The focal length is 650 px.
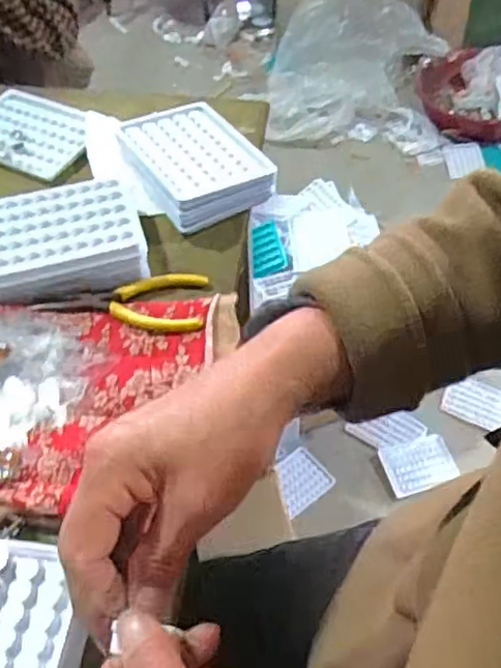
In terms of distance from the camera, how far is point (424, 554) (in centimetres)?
42.2

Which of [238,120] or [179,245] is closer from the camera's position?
[179,245]

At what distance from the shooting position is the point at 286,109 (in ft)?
5.75

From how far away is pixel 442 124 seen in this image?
1.81 meters

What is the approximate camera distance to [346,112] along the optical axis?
181.9 cm

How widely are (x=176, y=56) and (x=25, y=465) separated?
2.00m

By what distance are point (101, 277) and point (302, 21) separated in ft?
5.27

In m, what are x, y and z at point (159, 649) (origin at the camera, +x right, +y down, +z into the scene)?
(-0.035, 0.124, 0.256)

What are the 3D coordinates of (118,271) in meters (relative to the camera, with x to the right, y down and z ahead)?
(-0.098, -0.046, 0.487)

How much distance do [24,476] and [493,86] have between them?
6.001 ft

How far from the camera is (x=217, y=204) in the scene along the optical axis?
53.1cm

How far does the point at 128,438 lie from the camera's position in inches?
10.80

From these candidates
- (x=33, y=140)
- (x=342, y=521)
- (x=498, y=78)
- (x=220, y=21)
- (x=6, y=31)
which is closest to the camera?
(x=33, y=140)

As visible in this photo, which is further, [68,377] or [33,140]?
[33,140]

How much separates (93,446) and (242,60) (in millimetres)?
2035

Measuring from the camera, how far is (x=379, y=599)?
1.381 ft

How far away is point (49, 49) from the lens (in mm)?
814

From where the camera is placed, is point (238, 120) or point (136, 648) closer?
point (136, 648)

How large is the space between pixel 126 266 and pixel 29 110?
0.26 metres

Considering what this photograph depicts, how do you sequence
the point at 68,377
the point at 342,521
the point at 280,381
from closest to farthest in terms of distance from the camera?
1. the point at 280,381
2. the point at 68,377
3. the point at 342,521

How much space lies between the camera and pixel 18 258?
0.48m

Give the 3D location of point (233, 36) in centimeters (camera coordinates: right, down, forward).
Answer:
(-5.6, -100.1, 218.4)

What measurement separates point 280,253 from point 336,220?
0.420 ft
